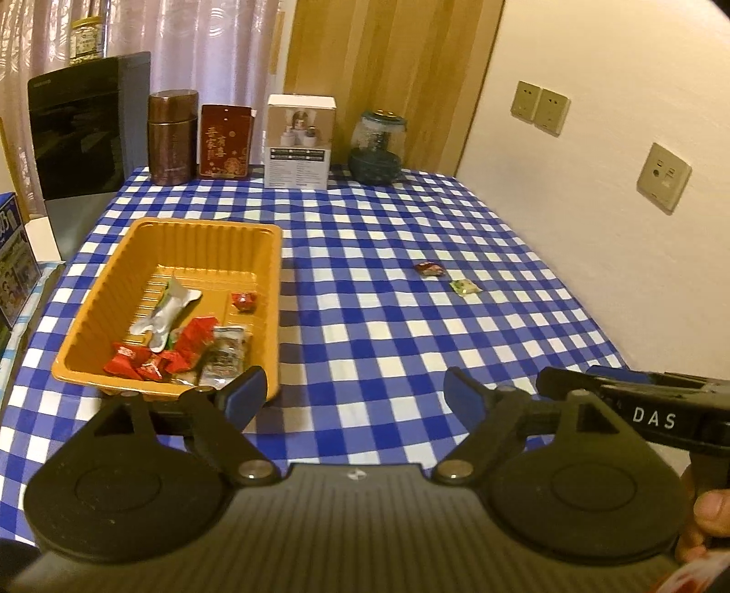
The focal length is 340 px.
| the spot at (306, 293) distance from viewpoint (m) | 0.453 |
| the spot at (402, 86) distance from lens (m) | 0.725 |
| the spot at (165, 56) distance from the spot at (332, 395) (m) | 1.609 |
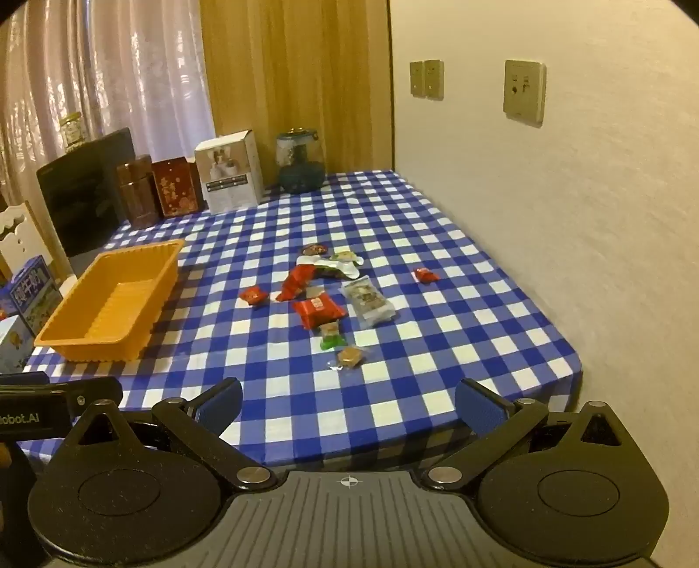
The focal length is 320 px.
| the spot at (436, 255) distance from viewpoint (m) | 0.547 |
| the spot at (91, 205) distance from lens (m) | 0.838 |
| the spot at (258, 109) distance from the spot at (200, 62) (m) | 0.948 |
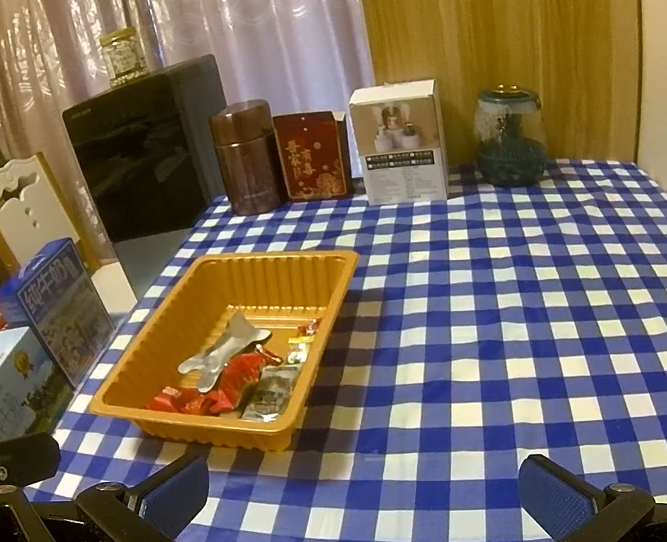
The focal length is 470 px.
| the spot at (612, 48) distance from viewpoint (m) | 0.713 |
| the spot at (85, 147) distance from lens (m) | 1.033 |
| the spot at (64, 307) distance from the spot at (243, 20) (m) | 1.181 |
